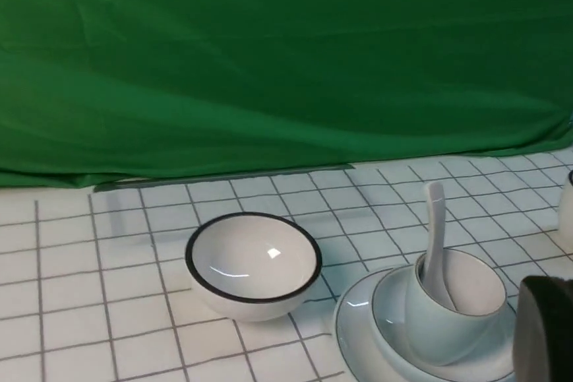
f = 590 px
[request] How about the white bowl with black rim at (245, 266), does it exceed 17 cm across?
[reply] no
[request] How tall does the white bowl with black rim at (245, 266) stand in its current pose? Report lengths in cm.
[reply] 5.4 cm
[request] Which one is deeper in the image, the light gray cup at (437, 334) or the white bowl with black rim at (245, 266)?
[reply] the white bowl with black rim
